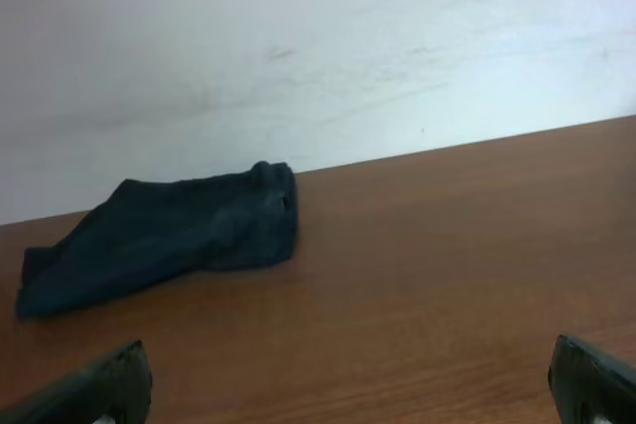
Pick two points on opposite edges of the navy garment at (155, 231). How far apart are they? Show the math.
Real size ~ 31.6 cm
Edges: (25, 261), (296, 200)
Size in pixels = sqrt((296 - 25)**2 + (261 - 200)**2) = 278 px
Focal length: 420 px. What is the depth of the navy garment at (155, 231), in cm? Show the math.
Distance = focal length * real size / size in pixels = 420 * 31.6 / 278 = 47.7 cm
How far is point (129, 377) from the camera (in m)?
0.087
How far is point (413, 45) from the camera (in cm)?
56.0
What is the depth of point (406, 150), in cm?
63.5
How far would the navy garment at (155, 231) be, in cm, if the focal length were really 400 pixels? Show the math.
Distance = focal length * real size / size in pixels = 400 * 31.6 / 278 = 45.5 cm
